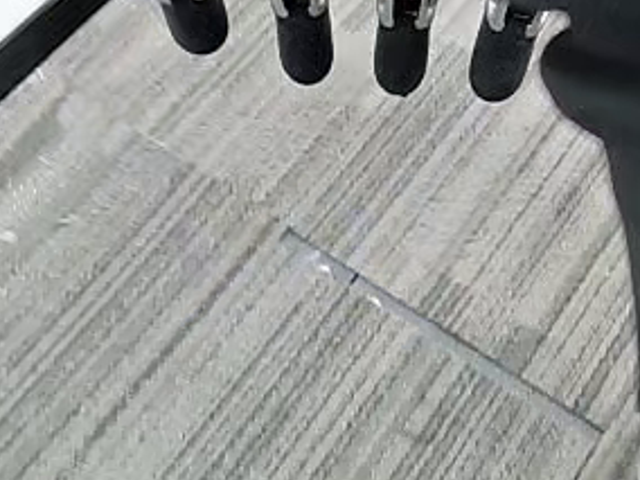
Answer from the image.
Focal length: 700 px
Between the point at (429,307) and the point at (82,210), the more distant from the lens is the point at (82,210).
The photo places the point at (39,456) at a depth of 21.8 inches.
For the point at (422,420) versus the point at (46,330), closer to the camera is the point at (422,420).
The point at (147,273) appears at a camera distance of 24.0 inches.
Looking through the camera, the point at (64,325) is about 23.6 inches away.
